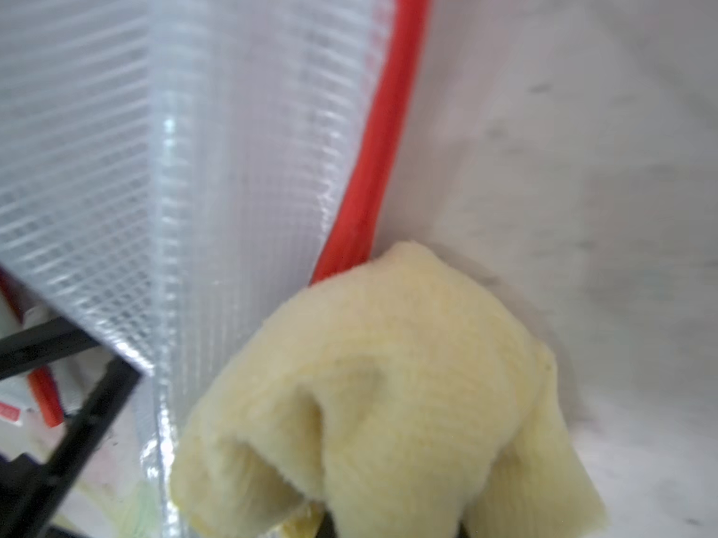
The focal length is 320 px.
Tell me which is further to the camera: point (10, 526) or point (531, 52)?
point (10, 526)

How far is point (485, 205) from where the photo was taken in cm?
7.1

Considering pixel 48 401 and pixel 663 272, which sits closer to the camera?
pixel 663 272

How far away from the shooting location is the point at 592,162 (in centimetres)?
6.1

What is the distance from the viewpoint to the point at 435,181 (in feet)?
0.236

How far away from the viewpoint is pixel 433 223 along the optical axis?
0.076m

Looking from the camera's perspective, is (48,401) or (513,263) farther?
(48,401)

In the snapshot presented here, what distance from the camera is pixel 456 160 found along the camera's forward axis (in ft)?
0.225

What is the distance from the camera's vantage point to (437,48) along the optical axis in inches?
2.40

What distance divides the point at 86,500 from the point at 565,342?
11.92 inches

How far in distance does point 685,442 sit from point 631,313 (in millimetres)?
43

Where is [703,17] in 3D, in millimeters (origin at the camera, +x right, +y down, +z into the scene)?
(58, -40, 48)

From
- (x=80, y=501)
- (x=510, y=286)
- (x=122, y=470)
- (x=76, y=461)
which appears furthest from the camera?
(x=80, y=501)

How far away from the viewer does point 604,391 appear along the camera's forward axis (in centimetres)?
8.1

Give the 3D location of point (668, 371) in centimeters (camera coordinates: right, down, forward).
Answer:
(7.8, 2.4, 7.4)

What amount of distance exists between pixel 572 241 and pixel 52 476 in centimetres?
16.2

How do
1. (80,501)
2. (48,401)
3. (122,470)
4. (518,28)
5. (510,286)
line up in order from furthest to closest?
(80,501), (122,470), (48,401), (510,286), (518,28)

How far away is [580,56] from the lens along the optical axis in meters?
0.055

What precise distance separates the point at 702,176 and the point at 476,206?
0.043m

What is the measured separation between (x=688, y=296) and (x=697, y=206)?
0.065 feet

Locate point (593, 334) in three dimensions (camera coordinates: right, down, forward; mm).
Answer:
(60, 15, 76)

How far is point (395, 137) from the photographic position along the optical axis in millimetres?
68

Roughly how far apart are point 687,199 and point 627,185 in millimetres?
12
